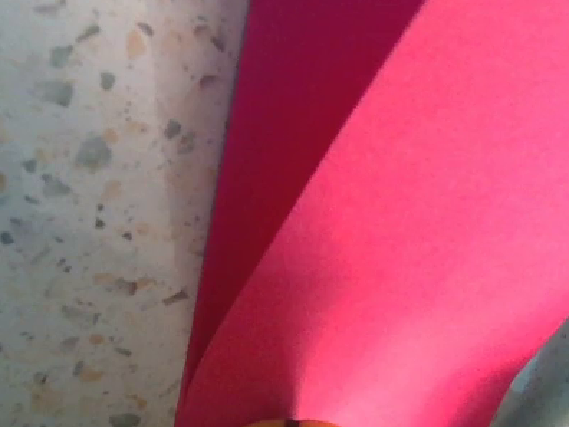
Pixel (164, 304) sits 3 in from the camera.
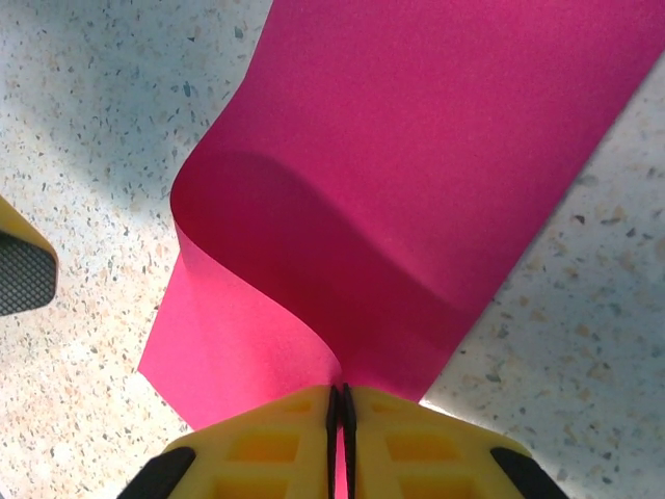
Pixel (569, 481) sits 4 in from the camera.
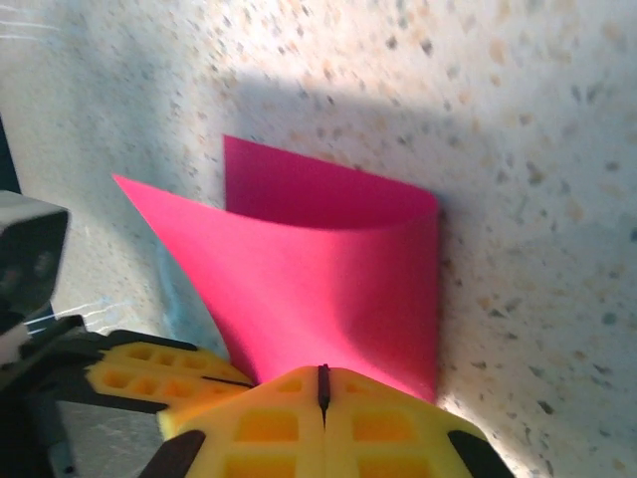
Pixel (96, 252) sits 12 in from the camera.
